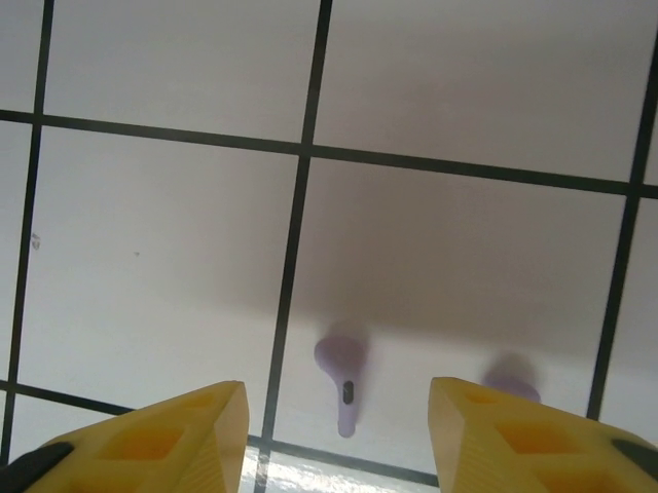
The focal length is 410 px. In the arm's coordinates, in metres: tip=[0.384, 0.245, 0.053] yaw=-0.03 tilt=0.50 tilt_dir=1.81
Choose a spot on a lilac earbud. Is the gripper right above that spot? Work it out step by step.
Lilac earbud: pixel (341, 377)
Where the gripper would land: (353, 358)
Gap right in the image ≈ -0.005 m
Gap up in the image ≈ -0.006 m
Image right, in the arm's axes = (cos(yaw), sin(yaw)) = (cos(-0.03), sin(-0.03)) = (1.000, -0.030)
Image up, in the arm's axes = (-sin(yaw), cos(yaw)) = (0.030, 1.000)
Move = gap right × image right + gap up × image up = -0.005 × (1.000, -0.030) + (-0.006) × (0.030, 1.000) = (-0.005, -0.006) m
Target = tip + move = (0.384, 0.245) + (-0.005, -0.006) = (0.379, 0.239) m
Length of the move = √((-0.005)² + (-0.006)²) = 0.008 m
Lined up (within 0.02 m)? 0.008 < 0.02, so yes
